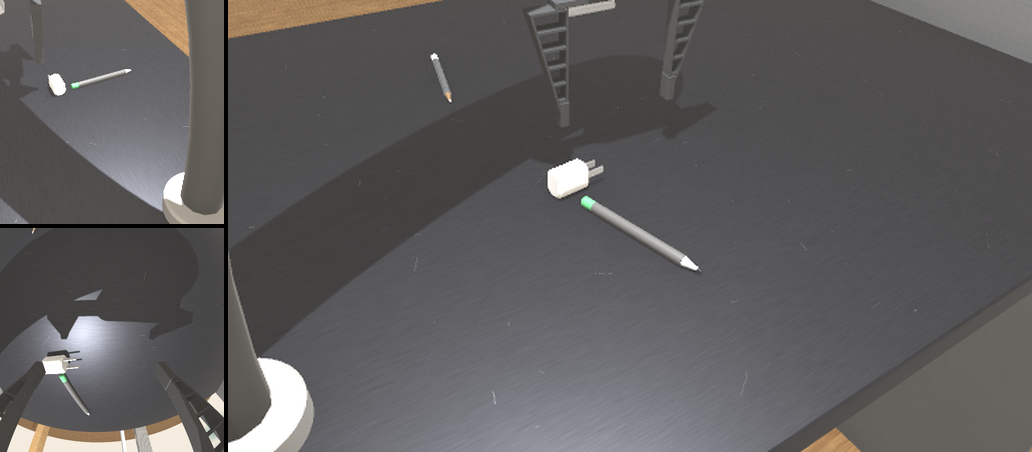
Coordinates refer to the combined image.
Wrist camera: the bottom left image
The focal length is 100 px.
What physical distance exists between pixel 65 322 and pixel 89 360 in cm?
6.5

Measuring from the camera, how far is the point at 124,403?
0.20 meters

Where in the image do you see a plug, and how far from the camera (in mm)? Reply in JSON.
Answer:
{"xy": [57, 364], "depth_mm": 116}

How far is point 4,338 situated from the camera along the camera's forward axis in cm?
11.6

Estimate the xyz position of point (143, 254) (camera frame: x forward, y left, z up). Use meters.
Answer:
(0.102, -0.046, 0.116)

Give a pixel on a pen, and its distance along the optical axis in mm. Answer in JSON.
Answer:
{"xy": [73, 393], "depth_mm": 160}

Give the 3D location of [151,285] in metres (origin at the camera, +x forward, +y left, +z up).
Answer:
(0.120, -0.055, 0.073)

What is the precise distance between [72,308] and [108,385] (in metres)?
0.14

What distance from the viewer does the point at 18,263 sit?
79 mm

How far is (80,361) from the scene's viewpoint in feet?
0.48

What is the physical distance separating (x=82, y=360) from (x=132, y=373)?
0.275ft

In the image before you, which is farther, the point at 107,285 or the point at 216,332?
the point at 216,332

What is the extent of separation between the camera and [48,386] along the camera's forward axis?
0.16 meters

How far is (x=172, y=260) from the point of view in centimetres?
10.7

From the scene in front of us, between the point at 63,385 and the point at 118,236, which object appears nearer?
the point at 118,236

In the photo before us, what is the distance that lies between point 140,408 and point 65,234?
368mm

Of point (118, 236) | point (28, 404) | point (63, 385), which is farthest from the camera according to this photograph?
point (28, 404)

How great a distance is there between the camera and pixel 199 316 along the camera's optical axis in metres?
0.14

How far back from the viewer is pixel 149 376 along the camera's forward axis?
0.567ft
